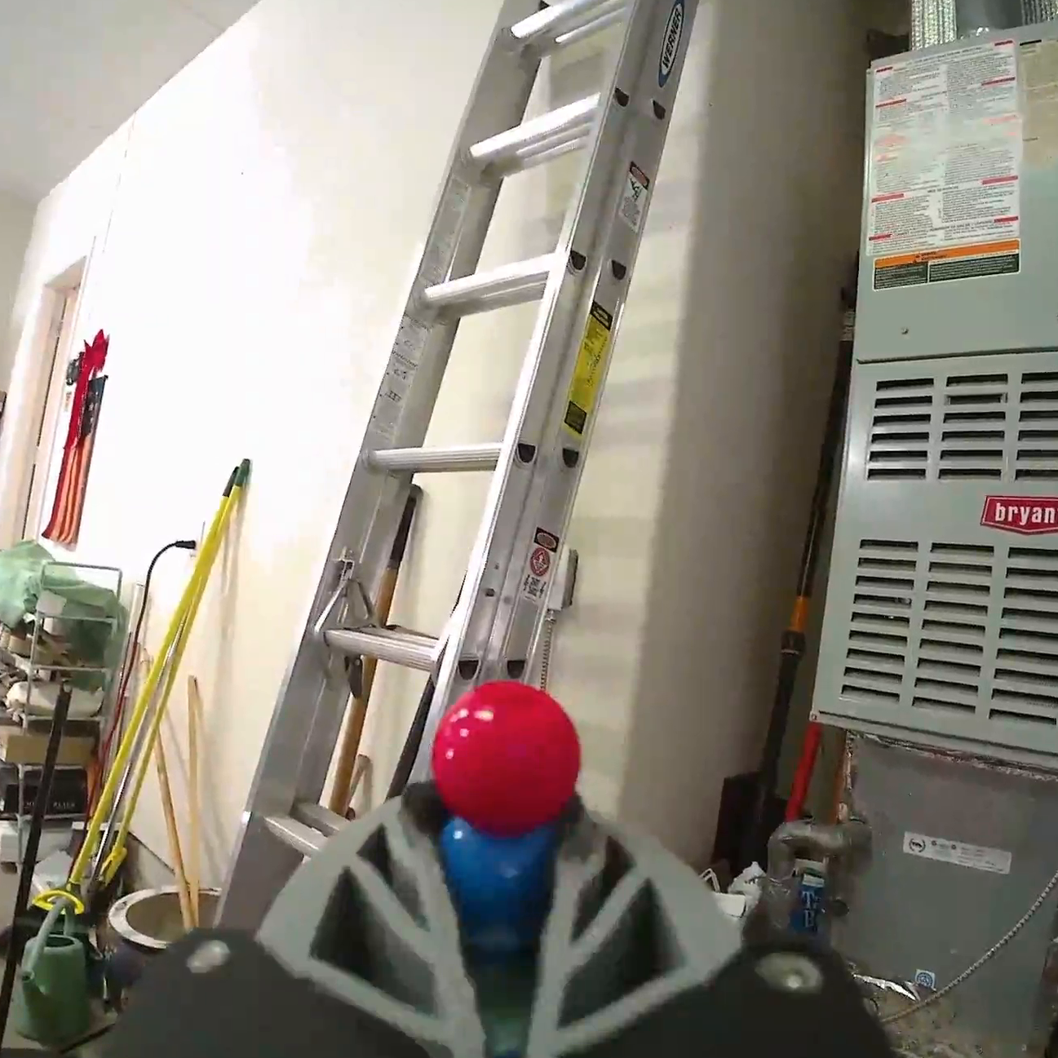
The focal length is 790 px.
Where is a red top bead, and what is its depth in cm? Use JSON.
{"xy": [502, 743], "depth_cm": 10.4}
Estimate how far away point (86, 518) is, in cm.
313.3
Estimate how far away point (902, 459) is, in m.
1.038
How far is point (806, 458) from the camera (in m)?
1.622
